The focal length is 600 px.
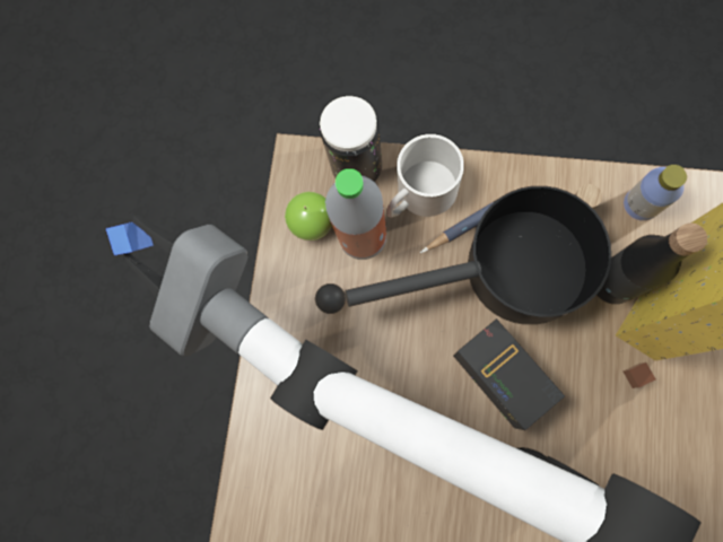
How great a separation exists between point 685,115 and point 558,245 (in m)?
1.114

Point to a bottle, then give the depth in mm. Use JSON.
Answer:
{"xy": [655, 192], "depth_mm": 768}

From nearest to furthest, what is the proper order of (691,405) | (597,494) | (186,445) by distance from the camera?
(597,494), (691,405), (186,445)

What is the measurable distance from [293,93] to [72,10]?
0.776 m

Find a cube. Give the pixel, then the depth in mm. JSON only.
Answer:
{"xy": [128, 238], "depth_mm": 574}

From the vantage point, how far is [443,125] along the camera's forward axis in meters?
1.716

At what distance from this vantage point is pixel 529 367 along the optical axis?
0.735 metres

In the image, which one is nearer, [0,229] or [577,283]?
[577,283]

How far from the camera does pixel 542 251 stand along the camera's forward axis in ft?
2.758

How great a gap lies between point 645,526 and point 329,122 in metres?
0.563

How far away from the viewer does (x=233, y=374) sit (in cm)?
160.1

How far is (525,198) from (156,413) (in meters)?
1.199

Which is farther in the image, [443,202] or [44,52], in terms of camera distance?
[44,52]

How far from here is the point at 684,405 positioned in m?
0.786

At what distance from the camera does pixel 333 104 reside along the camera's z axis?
2.483ft

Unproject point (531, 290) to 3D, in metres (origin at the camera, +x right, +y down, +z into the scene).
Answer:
(0.235, 0.027, 0.830)

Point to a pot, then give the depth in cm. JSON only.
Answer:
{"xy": [522, 259], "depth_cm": 84.0}

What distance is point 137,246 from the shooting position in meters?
0.581

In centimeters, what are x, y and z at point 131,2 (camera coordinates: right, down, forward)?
(-72.2, -84.2, 188.1)

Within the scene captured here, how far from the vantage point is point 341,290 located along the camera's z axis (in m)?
0.821
